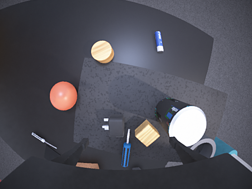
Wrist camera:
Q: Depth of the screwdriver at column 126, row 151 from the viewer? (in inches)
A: 10.4 inches.
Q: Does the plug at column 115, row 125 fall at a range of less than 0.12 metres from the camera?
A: No.
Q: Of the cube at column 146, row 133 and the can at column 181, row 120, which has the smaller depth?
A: The can.
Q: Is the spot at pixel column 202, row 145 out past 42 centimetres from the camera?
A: No.
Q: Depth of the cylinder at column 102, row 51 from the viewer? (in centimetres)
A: 23.3 centimetres.
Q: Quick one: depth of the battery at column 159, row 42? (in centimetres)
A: 24.4 centimetres.
